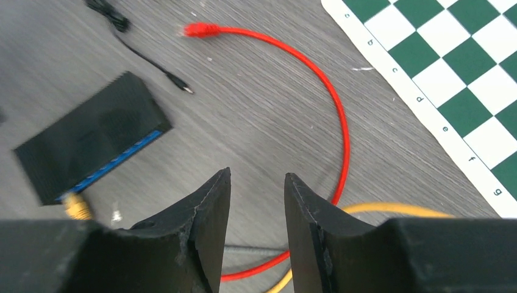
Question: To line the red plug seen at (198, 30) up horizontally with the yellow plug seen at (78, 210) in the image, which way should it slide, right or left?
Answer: Left

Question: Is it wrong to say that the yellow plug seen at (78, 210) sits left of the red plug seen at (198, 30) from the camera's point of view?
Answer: No

